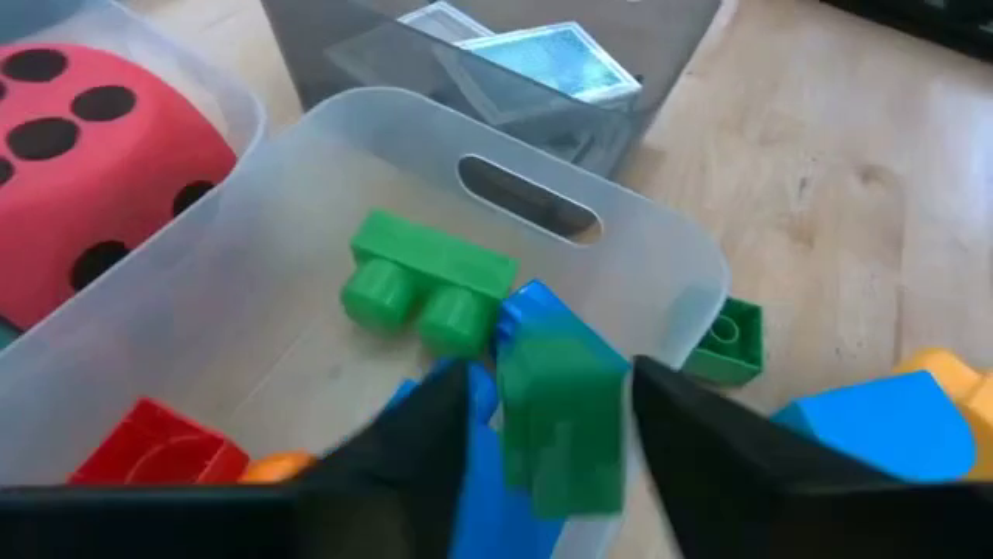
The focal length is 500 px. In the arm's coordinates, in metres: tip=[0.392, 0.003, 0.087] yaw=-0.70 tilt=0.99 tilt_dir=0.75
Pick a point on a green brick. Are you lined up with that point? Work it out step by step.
Green brick: pixel (562, 420)
Spot straight below the gripper: (547, 372)
Offset right in the picture ≈ 0.000 m
Offset up in the picture ≈ -0.014 m
Picture right, in the arm's axes = (cos(yaw), sin(yaw)) = (cos(-0.70), sin(-0.70)) = (0.765, -0.644)
Picture up, in the arm's axes = (-sin(yaw), cos(yaw)) = (0.644, 0.765)
Move = offset right * picture right + offset up * picture up = 0.000 * (0.765, -0.644) + (-0.014) * (0.644, 0.765) = (-0.009, -0.011) m
Goal = tip + move = (0.392, 0.003) + (-0.009, -0.011) = (0.383, -0.008) m
Distance to move = sqrt((-0.009)^2 + (-0.011)^2) = 0.014 m
Lined up (within 0.02 m)? 0.014 < 0.02, so yes
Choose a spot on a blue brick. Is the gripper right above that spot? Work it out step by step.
Blue brick: pixel (542, 311)
Spot straight below the gripper: (547, 372)
Offset right in the picture ≈ 0.014 m
Offset up in the picture ≈ 0.051 m
Picture right, in the arm's axes = (cos(yaw), sin(yaw)) = (cos(-0.70), sin(-0.70)) = (0.765, -0.644)
Picture up, in the arm's axes = (-sin(yaw), cos(yaw)) = (0.644, 0.765)
Move = offset right * picture right + offset up * picture up = 0.014 * (0.765, -0.644) + 0.051 * (0.644, 0.765) = (0.044, 0.030) m
Goal = tip + move = (0.392, 0.003) + (0.044, 0.030) = (0.436, 0.033) m
Distance to move = sqrt(0.044^2 + 0.030^2) = 0.053 m
Lined up (within 0.02 m)? 0.053 >= 0.02, so no
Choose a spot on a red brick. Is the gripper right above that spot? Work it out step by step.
Red brick: pixel (155, 443)
Spot straight below the gripper: (547, 372)
Offset right in the picture ≈ -0.102 m
Offset up in the picture ≈ -0.001 m
Picture right, in the arm's axes = (cos(yaw), sin(yaw)) = (cos(-0.70), sin(-0.70)) = (0.765, -0.644)
Picture up, in the arm's axes = (-sin(yaw), cos(yaw)) = (0.644, 0.765)
Move = offset right * picture right + offset up * picture up = -0.102 * (0.765, -0.644) + (-0.001) * (0.644, 0.765) = (-0.079, 0.065) m
Goal = tip + move = (0.392, 0.003) + (-0.079, 0.065) = (0.313, 0.068) m
Distance to move = sqrt((-0.079)^2 + 0.065^2) = 0.102 m
Lined up (within 0.02 m)? 0.102 >= 0.02, so no
